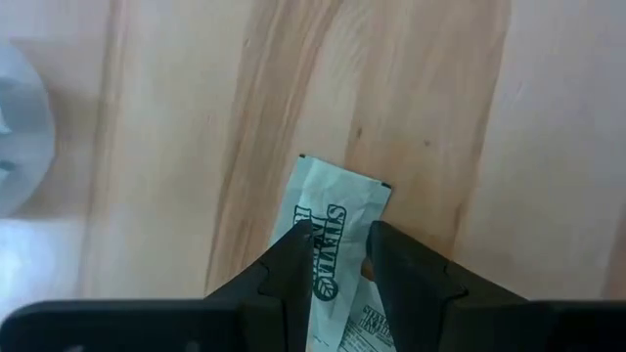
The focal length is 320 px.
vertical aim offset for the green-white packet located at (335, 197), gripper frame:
1.3 centimetres up
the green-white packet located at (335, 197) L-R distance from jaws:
0.3 centimetres to the left
